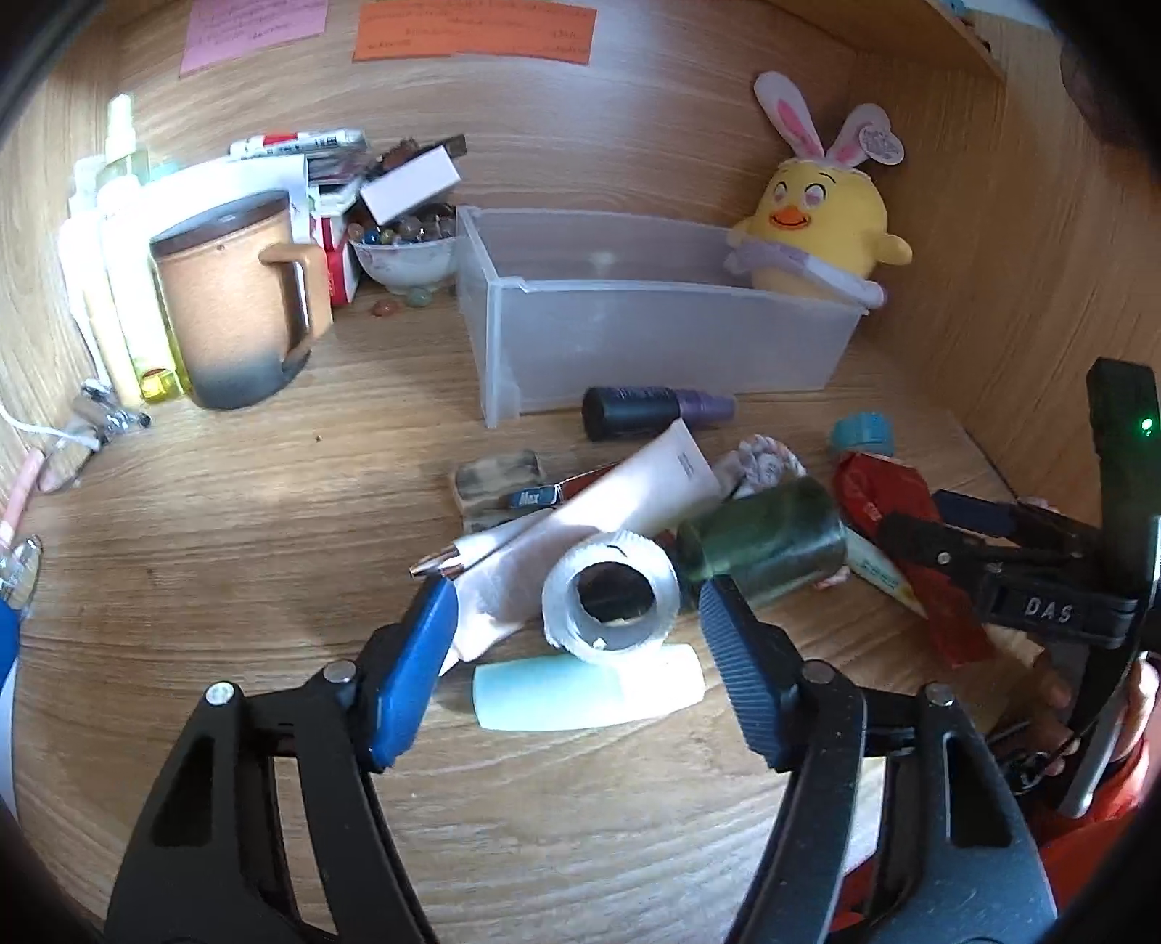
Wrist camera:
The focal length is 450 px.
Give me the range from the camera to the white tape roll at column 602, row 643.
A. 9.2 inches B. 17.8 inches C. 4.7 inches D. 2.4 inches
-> C
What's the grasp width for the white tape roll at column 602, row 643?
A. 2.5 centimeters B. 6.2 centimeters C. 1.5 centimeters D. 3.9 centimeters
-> D
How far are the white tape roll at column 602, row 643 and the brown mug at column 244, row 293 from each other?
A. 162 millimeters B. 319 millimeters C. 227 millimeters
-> C
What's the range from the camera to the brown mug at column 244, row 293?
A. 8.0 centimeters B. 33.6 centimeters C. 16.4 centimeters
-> C
